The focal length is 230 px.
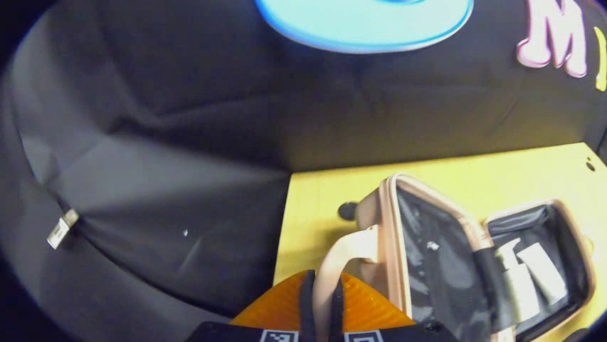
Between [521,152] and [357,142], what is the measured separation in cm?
51.1

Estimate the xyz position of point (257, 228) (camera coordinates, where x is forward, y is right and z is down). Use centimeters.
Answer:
(47.2, -10.0, 13.7)

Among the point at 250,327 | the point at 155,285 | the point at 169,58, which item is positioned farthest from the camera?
the point at 155,285

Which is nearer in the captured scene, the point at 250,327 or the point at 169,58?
the point at 250,327

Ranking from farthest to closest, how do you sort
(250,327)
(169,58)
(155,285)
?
1. (155,285)
2. (169,58)
3. (250,327)

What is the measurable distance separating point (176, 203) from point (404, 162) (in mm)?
468

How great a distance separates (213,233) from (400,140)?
1.419 ft

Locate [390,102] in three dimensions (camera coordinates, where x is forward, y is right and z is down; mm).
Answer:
(326, 133, -121)

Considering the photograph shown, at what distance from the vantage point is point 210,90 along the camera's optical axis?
29.9cm

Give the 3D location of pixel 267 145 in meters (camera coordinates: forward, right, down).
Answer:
(0.402, -0.063, -0.050)

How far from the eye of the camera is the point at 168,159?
35.6 centimetres

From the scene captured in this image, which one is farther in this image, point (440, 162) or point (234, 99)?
point (440, 162)

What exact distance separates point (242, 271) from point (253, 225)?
11.5 centimetres

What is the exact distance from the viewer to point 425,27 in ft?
0.647

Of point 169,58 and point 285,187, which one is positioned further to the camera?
point 285,187

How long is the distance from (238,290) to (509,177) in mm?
664

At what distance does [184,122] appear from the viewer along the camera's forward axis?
339 millimetres

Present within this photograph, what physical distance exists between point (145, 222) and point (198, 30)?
0.364 m

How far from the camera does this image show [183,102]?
1.017 ft

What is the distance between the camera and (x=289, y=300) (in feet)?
0.300

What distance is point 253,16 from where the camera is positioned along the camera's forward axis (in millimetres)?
201

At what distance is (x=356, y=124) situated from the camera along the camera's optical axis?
0.366 m

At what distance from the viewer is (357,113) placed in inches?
13.65
